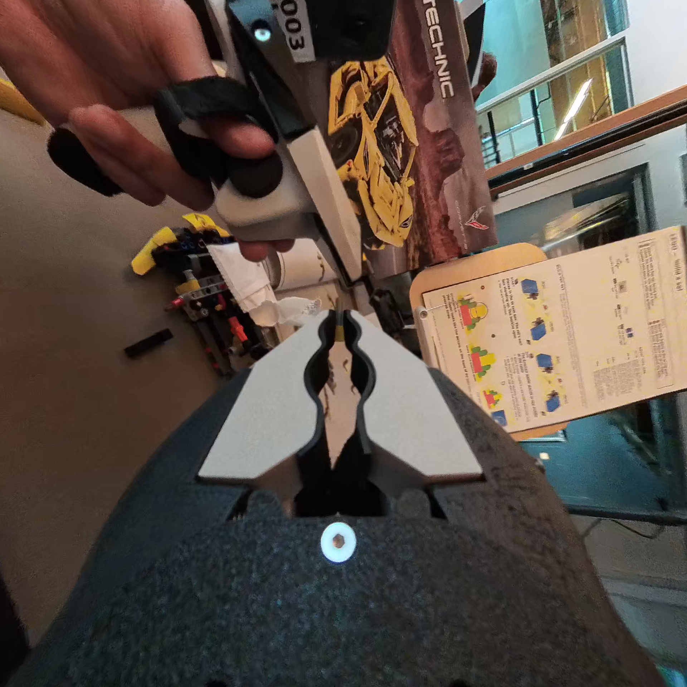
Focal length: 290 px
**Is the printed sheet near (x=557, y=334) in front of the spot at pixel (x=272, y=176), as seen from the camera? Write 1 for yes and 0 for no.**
0

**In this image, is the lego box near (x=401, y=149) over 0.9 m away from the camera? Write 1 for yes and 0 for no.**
0

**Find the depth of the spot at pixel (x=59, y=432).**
0.171 m

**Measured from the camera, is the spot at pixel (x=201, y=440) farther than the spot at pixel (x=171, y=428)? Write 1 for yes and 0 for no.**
0

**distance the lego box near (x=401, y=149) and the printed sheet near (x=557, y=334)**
0.400 m

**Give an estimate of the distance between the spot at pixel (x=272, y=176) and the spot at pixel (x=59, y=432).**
0.192 m

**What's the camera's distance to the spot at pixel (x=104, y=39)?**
0.122 m

